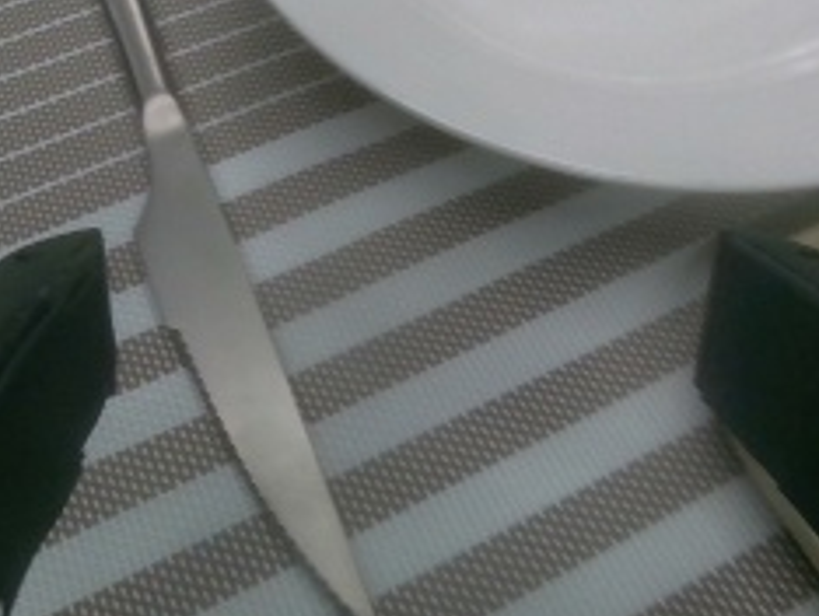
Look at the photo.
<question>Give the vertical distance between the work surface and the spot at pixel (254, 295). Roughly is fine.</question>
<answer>Its height is 0 centimeters.</answer>
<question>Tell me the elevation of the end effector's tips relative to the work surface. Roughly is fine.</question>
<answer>The drop is 5 centimeters.</answer>
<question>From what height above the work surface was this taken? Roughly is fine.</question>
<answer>The camera is at 16 centimeters.</answer>
